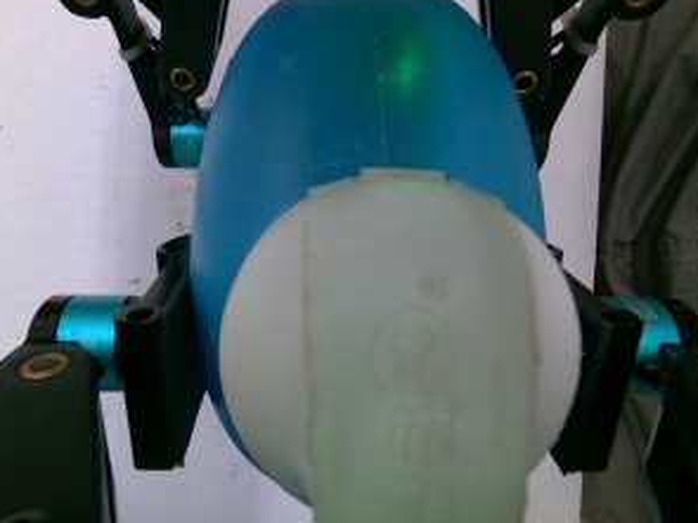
1. What depth does the camera see the white cap near (405, 375) at?
55 millimeters.
2. What's the z-distance of point (102, 263) from the camera?
318 millimeters.
3. Give me the depth of point (67, 278).
317 millimeters.
4. What's farther from the viewpoint: point (8, 41) or point (192, 323)?
Point (8, 41).
5. Point (616, 136) or point (282, 31), farther from camera?
Point (616, 136).
